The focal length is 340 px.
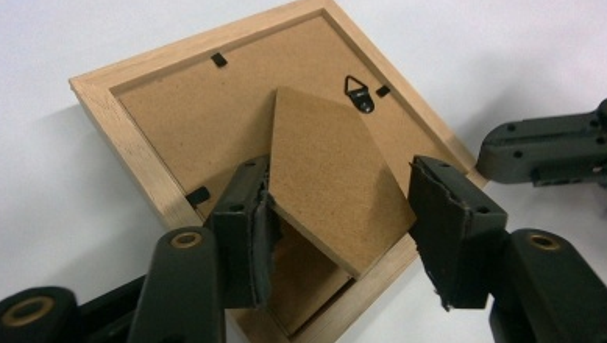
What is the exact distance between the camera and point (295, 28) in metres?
0.16

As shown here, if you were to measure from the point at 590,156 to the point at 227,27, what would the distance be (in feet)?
0.49

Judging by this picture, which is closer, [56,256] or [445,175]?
[445,175]

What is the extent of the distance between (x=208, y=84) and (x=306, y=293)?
87mm

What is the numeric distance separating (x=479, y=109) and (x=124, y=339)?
22.0 centimetres

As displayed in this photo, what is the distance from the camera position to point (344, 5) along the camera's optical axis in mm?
215

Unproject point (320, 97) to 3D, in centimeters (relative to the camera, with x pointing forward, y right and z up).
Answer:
(14.5, 0.7, 3.2)

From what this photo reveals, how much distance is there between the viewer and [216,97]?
0.13 meters

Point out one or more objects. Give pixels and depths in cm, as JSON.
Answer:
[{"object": "metal hanging hook", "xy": [359, 91], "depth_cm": 15.3}]

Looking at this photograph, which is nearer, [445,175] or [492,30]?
[445,175]

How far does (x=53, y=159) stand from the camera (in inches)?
5.28

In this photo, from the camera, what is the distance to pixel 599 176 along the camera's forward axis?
12.5 cm

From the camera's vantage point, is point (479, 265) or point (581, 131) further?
point (581, 131)

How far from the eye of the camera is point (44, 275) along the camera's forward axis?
11.9cm

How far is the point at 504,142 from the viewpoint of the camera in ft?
0.43

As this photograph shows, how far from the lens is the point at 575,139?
12.1 cm

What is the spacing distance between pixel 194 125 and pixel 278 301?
69 millimetres

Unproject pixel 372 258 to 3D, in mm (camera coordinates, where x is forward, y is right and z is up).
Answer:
(76, 15, -19)
